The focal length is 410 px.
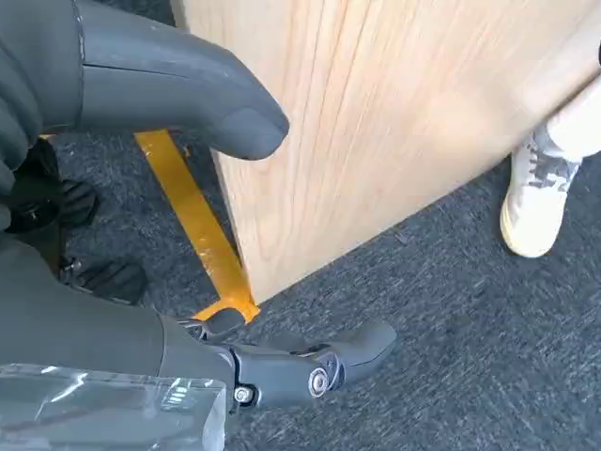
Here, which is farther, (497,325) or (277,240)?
(497,325)

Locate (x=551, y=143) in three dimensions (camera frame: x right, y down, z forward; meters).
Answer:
(0.436, -0.143, 0.715)

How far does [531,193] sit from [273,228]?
0.590 metres

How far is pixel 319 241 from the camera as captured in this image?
1.854 feet

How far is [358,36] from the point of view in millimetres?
214

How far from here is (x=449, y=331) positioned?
0.744 metres

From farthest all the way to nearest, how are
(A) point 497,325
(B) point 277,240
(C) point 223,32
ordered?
(A) point 497,325 → (B) point 277,240 → (C) point 223,32

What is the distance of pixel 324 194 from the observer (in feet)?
1.322

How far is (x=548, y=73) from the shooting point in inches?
18.66

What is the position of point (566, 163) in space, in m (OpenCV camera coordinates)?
(0.478, -0.111, 0.739)

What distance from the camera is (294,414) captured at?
681mm

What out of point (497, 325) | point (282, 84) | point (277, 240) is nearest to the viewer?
point (282, 84)

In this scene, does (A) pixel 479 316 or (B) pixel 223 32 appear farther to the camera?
(A) pixel 479 316

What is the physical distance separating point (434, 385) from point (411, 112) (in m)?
0.542

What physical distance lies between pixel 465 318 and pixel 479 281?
0.262 ft

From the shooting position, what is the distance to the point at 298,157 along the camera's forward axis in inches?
11.70

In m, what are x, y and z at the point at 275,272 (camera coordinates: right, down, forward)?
(-0.036, 0.068, 0.583)

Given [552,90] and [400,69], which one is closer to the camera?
[400,69]

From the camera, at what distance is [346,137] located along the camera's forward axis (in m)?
0.314

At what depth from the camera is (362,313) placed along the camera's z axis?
0.746m

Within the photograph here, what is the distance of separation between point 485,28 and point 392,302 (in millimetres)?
547

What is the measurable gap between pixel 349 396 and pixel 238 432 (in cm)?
19.6

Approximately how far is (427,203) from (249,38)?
68.0cm
